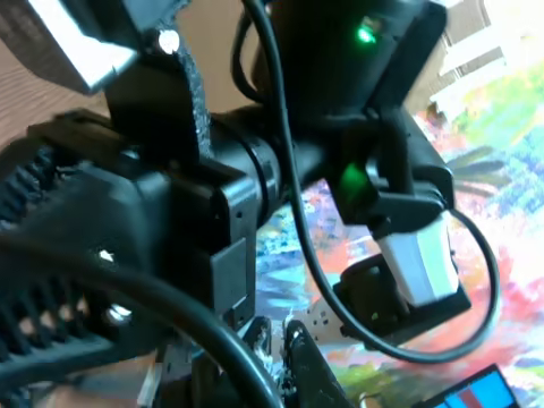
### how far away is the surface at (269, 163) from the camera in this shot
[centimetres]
16.6 cm

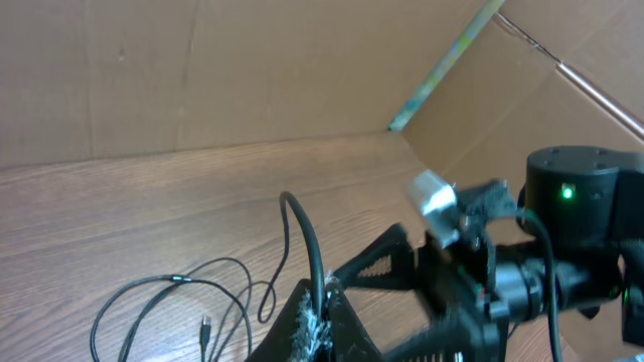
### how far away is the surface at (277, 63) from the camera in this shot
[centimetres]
65.3 cm

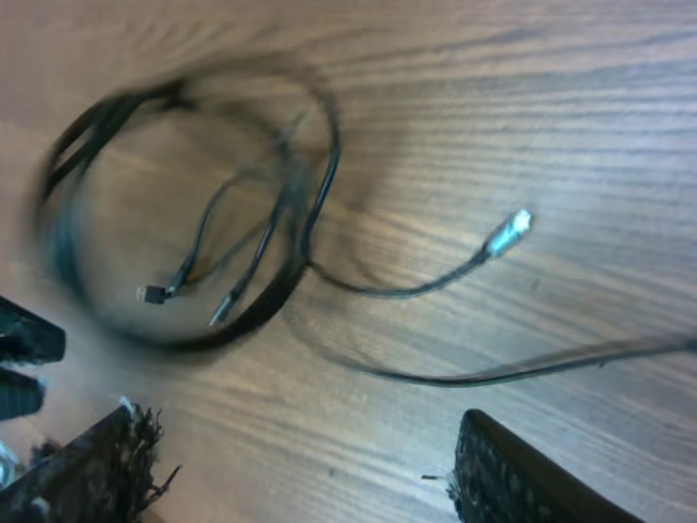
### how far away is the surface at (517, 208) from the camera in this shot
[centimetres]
28.4 cm

